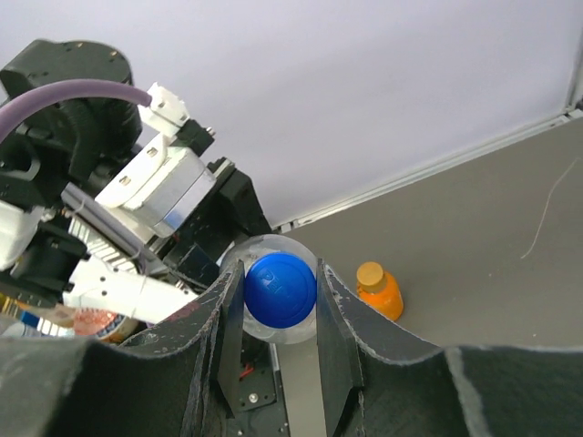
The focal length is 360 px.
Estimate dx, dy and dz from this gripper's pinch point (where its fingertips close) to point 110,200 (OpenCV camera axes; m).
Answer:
(-0.082, -0.030, 0.019)

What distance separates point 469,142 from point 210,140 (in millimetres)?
751

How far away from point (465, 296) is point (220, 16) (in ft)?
1.86

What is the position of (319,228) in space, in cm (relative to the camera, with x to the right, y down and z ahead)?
(5.8, 1.4, 74.8)

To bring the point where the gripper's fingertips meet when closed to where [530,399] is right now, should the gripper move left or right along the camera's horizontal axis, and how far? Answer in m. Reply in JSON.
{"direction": "right", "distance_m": 0.026}

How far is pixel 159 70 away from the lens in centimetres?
56.4

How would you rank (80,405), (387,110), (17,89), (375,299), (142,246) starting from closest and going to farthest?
(80,405), (17,89), (375,299), (387,110), (142,246)

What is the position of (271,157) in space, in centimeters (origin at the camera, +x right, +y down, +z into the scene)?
(-4.1, -12.8, 72.3)

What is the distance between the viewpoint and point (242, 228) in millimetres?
256

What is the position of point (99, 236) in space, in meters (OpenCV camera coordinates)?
(-0.407, 0.031, 0.752)

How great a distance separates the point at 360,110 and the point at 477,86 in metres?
0.23

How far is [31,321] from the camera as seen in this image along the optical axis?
0.73 meters

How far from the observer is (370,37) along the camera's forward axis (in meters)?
0.58

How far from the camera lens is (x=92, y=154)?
0.765 ft

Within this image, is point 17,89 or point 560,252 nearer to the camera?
point 17,89

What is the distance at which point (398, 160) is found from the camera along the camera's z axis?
78.7cm

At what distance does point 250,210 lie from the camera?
9.71 inches

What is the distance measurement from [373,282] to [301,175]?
341mm

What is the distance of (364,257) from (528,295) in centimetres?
26.3

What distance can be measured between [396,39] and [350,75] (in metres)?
0.09

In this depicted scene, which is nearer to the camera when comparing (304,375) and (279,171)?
(304,375)

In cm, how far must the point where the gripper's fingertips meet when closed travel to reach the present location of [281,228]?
66.3

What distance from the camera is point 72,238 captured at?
469mm

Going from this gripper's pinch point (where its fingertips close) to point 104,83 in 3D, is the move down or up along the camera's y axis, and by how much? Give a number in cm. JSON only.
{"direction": "up", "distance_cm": 7.8}

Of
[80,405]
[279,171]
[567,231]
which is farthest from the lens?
[279,171]

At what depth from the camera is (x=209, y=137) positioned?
0.19 m
